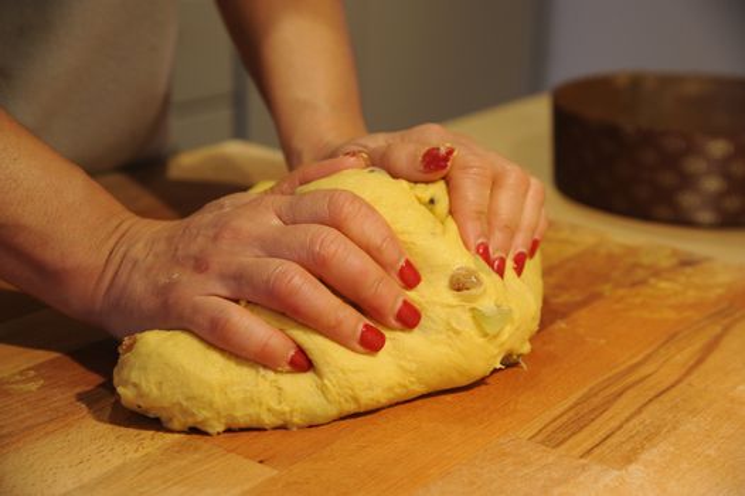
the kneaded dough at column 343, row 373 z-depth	80.7 centimeters
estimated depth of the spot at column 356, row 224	82.1 centimeters
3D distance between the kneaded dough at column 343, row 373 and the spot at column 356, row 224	7.8 centimeters
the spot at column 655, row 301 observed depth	98.0 centimeters
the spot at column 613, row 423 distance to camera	82.2 centimeters
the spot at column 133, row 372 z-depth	80.9 centimeters
